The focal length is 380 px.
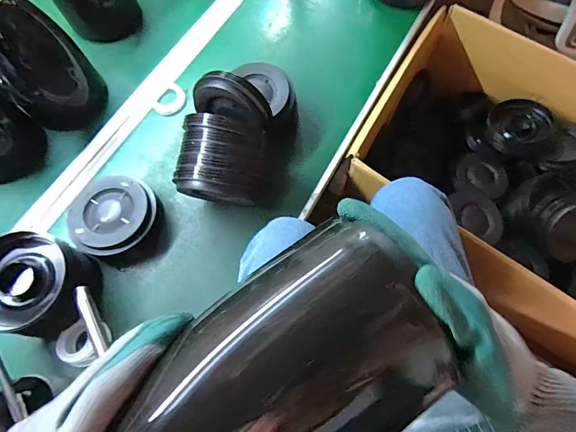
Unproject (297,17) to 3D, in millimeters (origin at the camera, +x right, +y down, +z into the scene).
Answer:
(20, -420, 785)

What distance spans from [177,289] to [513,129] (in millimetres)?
701

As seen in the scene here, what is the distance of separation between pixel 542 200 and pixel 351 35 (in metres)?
0.48

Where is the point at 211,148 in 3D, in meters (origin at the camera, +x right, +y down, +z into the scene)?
(-0.102, -0.092, 0.522)

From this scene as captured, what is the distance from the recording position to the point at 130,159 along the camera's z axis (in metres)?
0.65

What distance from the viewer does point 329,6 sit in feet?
2.56

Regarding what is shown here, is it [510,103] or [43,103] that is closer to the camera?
[43,103]

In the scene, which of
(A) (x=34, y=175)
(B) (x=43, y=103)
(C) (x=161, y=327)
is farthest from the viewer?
(A) (x=34, y=175)

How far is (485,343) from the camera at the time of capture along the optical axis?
193mm

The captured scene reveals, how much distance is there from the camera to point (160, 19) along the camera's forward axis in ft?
2.54

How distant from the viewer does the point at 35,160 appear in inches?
26.50

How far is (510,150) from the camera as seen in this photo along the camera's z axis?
2.479 feet

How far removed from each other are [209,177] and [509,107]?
624 millimetres

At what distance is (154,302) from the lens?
0.56 m

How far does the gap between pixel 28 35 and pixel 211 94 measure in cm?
26.9

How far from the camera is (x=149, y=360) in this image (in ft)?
0.72

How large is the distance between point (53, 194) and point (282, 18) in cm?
54.0

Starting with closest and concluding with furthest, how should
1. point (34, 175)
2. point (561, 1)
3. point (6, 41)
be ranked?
point (6, 41) < point (34, 175) < point (561, 1)

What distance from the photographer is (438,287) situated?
0.20 metres

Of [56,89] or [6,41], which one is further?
[56,89]

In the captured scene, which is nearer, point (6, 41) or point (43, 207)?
point (6, 41)

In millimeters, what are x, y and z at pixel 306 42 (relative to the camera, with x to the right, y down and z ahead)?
(39, -359, 768)

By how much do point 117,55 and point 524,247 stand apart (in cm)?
86.0
